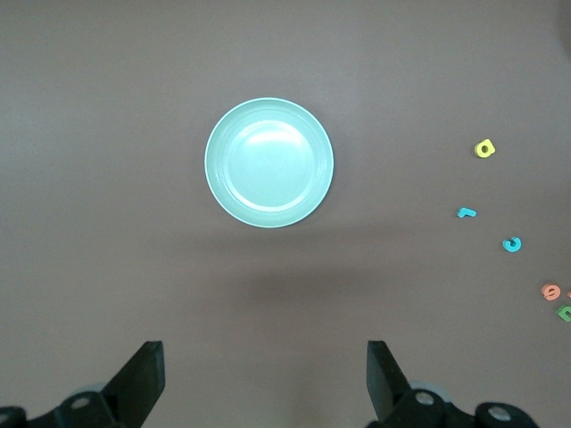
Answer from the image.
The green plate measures 19.7 centimeters across.
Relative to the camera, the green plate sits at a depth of 54.9 centimeters.
